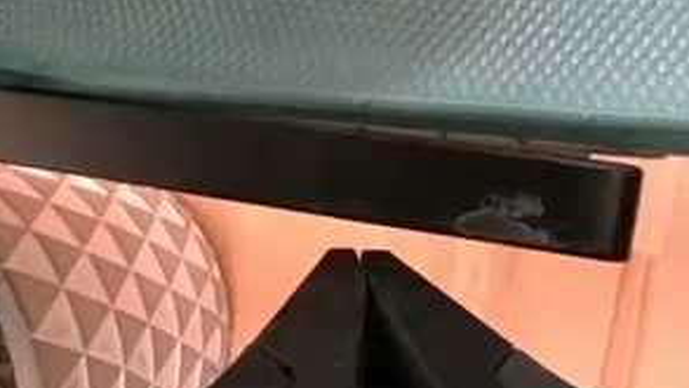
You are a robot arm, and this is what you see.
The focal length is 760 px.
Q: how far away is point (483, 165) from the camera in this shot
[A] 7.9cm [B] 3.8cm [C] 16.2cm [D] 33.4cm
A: A
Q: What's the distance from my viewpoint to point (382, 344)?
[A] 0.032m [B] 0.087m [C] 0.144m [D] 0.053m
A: B
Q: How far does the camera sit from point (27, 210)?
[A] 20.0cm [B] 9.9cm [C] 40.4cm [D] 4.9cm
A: A
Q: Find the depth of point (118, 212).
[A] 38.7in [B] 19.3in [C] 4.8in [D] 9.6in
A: D
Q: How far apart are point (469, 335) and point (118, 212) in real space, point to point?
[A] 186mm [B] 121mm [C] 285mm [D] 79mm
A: A
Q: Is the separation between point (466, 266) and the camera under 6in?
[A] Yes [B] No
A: B
